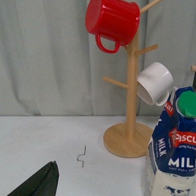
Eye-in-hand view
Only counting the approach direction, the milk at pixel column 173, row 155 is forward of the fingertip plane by 14.6 cm.
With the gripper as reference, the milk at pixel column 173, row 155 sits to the right.
